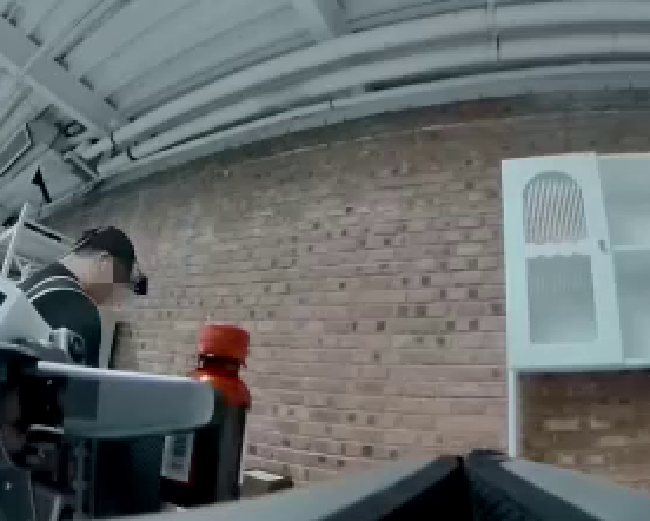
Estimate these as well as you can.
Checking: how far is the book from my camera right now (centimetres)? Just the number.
Book not found
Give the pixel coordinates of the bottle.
220,406
